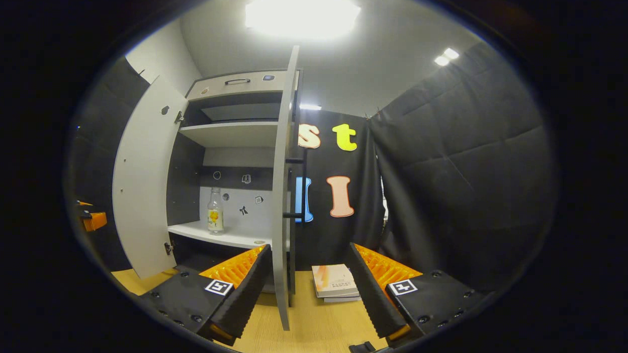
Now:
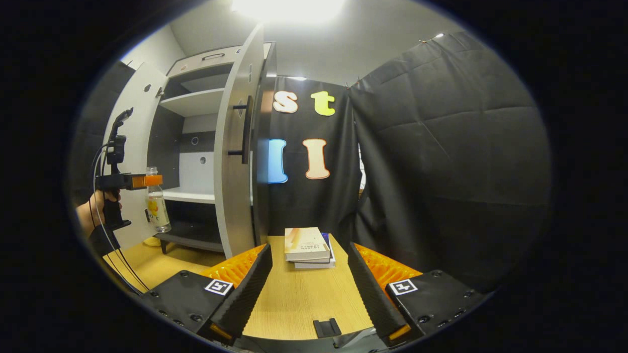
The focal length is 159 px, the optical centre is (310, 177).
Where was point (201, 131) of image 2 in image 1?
[223, 165]
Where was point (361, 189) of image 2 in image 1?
[384, 225]
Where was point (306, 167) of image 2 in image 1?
[331, 205]
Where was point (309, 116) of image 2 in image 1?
[332, 151]
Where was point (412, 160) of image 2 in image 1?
[438, 195]
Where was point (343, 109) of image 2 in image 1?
[364, 143]
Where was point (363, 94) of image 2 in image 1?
[385, 126]
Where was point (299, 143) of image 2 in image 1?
[323, 180]
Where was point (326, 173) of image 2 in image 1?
[350, 211]
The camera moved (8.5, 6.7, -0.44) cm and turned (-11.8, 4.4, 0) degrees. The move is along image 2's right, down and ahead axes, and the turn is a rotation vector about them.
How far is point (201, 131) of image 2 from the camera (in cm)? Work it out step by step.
Same point in image 1: (223, 165)
Lens distortion: too large to triangulate
Depth ≈ 69.1 cm
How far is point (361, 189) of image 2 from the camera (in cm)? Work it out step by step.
Same point in image 1: (384, 225)
Lens distortion: too large to triangulate
Depth ≈ 116.6 cm
